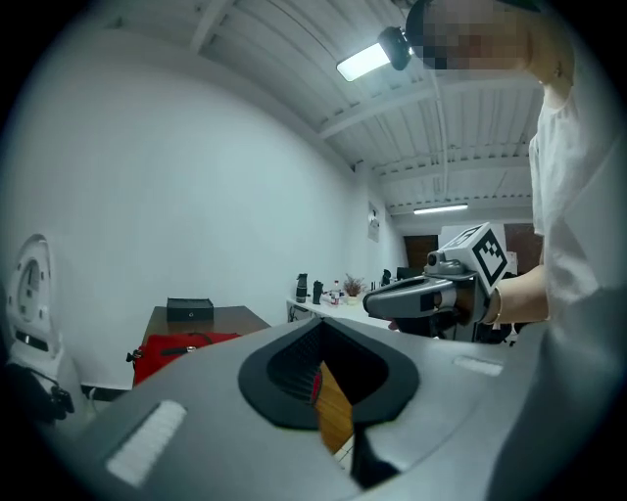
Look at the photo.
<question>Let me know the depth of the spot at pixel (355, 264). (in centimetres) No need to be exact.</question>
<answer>198</answer>
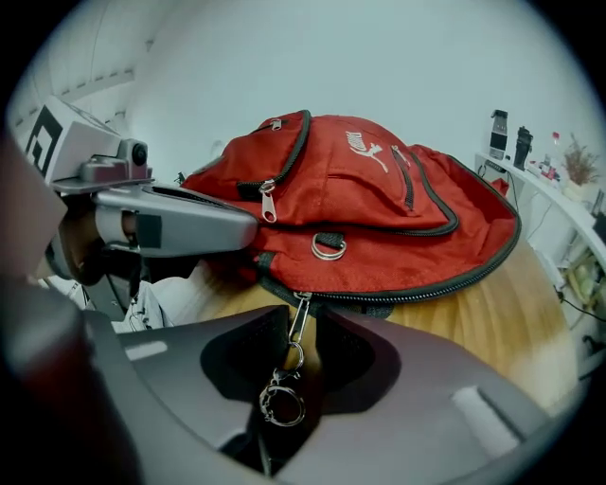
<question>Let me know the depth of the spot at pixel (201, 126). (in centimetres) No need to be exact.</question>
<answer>91</answer>
